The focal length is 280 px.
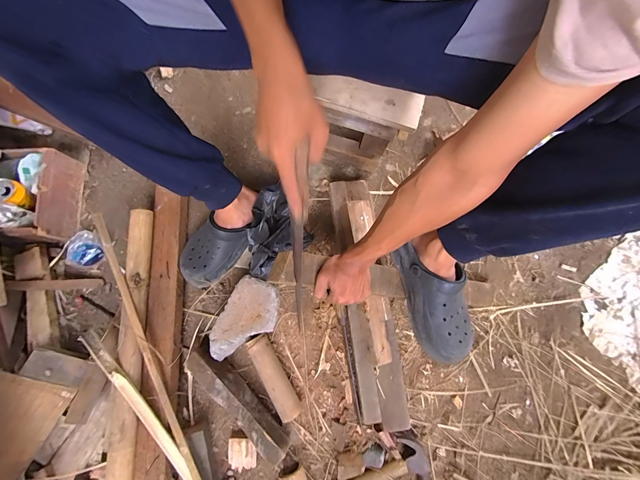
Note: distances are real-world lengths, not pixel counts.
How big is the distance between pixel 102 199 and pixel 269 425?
0.675m

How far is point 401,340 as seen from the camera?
0.671 metres

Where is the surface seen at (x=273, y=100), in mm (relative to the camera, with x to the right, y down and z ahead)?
(-48, -147, 294)

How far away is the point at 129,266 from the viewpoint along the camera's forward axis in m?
0.593

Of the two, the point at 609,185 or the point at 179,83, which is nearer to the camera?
the point at 609,185

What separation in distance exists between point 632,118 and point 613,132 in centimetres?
1.7

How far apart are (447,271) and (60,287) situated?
0.847 metres

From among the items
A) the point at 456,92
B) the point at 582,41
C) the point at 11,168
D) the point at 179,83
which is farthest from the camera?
the point at 179,83

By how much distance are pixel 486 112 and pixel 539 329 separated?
69.2cm

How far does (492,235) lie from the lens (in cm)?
37.5

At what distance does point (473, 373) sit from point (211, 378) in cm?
59.2

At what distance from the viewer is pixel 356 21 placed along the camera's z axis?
12.98 inches

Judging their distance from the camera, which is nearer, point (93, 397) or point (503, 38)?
point (503, 38)

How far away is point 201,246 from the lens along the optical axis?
0.626 m

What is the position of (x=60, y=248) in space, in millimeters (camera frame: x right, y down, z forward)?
(-623, 20, 673)

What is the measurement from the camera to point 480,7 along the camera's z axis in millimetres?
259

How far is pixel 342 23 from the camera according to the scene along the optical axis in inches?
13.51

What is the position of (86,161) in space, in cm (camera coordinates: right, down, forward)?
(-59.9, -20.2, 72.0)

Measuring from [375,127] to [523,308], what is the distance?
1.998 feet

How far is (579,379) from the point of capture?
2.174 feet

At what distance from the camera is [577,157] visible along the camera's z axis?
0.868ft

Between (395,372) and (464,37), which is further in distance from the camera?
(395,372)

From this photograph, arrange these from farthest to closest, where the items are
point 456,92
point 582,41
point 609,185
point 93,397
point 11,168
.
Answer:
point 11,168 > point 93,397 > point 456,92 > point 609,185 > point 582,41
